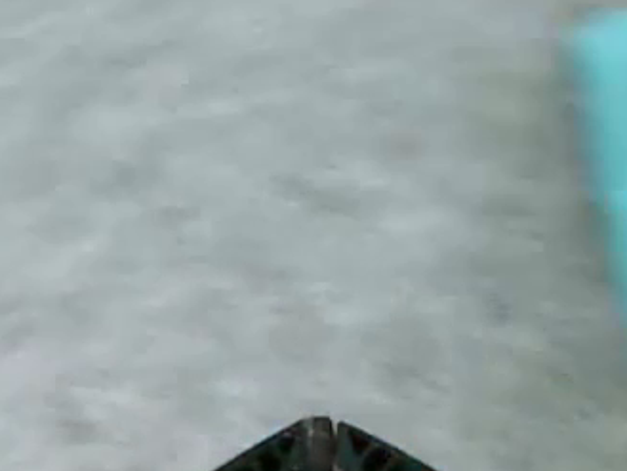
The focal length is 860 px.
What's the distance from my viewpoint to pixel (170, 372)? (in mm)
267
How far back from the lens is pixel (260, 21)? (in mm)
278
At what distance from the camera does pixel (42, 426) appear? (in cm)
26.6
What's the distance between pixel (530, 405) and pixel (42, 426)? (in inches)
5.9
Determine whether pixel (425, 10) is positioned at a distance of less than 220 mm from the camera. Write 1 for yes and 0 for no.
0
